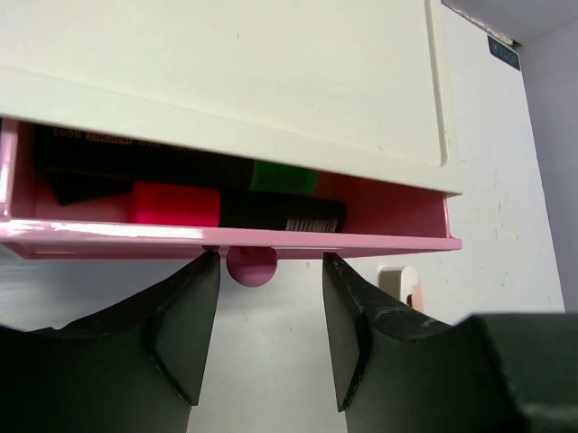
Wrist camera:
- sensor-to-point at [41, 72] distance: 7.0 cm
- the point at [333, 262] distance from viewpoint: 12.7 cm
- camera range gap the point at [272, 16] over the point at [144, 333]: 3.5 cm
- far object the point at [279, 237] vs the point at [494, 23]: the point at [494, 23]
